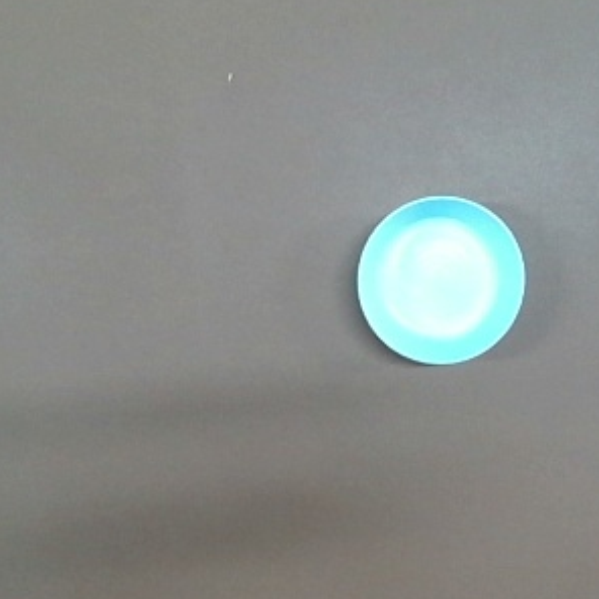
**Question:** How much is the width of the blue bowl located at (442, 270)?
**Answer:** 4.8 inches

**Question:** depth of the blue bowl located at (442, 270)
**Answer:** 23.2 inches

